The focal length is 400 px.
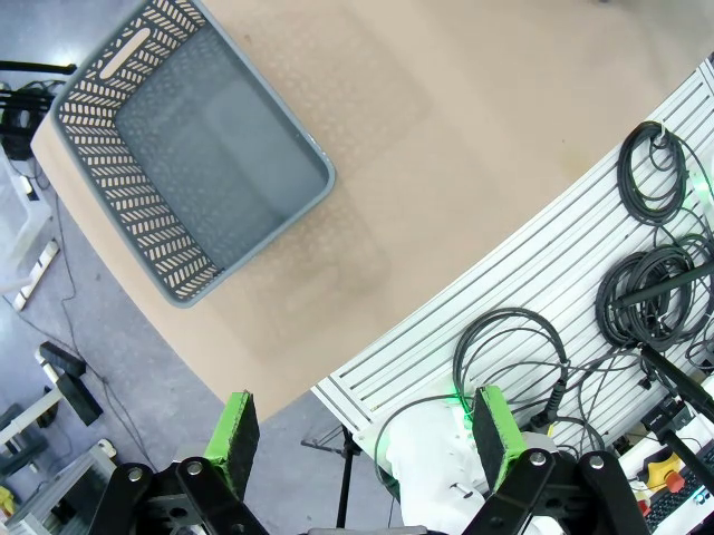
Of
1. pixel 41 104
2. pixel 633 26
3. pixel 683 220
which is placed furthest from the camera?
pixel 41 104

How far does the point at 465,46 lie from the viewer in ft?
1.410

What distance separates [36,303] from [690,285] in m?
2.429

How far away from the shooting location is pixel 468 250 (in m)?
0.489

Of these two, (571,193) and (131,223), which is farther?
(571,193)

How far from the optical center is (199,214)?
1.631ft

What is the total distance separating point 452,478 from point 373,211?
0.379m

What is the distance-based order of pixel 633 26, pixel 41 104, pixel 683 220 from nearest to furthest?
pixel 633 26 → pixel 683 220 → pixel 41 104

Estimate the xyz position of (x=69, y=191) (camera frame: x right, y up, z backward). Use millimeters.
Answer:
(-441, 120, -506)

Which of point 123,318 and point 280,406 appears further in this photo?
point 123,318

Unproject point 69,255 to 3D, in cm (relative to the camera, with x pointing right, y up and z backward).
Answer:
(-126.0, 5.7, -147.2)

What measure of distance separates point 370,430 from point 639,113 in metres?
0.691

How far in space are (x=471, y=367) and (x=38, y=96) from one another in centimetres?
200.2

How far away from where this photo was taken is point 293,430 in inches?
62.13

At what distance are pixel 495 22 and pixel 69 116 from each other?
54.2 centimetres

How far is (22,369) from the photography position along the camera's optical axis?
1.647 meters

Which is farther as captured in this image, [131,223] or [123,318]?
[123,318]

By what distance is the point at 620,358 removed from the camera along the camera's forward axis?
64.7 cm

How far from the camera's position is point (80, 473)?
141.1 cm

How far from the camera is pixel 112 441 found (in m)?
1.674

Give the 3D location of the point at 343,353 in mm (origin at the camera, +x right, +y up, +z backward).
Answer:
(-15, -114, -532)

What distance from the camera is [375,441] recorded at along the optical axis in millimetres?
706

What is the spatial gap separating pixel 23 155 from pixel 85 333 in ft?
2.932
